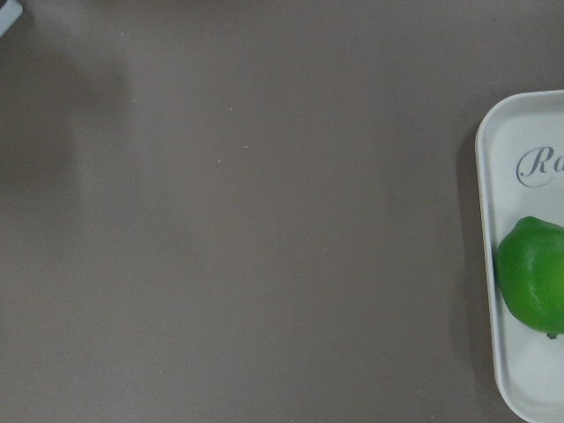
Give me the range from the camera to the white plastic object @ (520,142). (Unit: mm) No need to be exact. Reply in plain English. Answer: The white plastic object @ (520,142) has a depth from the camera of 299 mm.
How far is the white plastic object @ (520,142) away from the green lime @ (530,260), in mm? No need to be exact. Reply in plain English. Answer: The distance from the white plastic object @ (520,142) to the green lime @ (530,260) is 89 mm.
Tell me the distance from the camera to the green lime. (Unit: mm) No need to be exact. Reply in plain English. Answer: The z-distance from the camera to the green lime is 257 mm.
